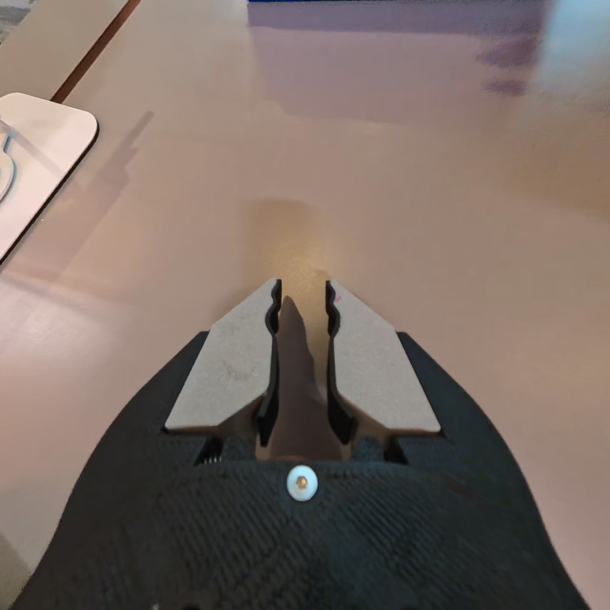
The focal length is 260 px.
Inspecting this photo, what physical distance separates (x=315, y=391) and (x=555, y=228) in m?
0.168

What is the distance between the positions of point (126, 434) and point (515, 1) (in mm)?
367

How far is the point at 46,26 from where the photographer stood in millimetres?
318

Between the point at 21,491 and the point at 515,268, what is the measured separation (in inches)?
12.87

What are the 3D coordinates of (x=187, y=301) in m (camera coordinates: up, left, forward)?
(0.003, 0.081, 0.177)

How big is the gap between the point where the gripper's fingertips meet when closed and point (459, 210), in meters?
0.109

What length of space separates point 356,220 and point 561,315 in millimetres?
124

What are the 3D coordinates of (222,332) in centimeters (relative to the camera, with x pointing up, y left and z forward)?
(-1.0, 3.0, 9.3)

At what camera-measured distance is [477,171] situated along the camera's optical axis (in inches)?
6.56

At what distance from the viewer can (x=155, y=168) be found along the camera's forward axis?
21.8 cm

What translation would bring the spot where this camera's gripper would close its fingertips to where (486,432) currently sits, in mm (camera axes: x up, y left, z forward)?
(-46, -45, -90)

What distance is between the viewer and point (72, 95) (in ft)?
0.879

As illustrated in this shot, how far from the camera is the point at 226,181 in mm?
201

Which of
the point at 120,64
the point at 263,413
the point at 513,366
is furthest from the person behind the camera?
the point at 120,64

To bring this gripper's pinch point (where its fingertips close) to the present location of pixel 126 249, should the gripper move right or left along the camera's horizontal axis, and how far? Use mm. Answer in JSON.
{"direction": "left", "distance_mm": 139}

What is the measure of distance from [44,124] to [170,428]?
0.365 meters

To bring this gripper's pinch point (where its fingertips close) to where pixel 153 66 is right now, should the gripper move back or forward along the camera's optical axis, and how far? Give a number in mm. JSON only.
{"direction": "forward", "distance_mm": 106}

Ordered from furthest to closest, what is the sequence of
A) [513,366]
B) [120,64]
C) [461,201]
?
[120,64] → [461,201] → [513,366]

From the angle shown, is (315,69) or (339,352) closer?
(339,352)

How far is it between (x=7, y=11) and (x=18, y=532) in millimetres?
3880

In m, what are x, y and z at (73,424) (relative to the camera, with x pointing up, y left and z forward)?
(-0.078, 0.150, 0.166)

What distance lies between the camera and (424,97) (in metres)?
0.191

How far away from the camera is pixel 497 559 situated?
41mm

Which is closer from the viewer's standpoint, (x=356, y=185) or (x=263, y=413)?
(x=263, y=413)

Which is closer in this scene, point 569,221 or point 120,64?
point 569,221

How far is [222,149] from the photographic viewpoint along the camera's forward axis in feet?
0.693

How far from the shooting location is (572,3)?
0.626 feet
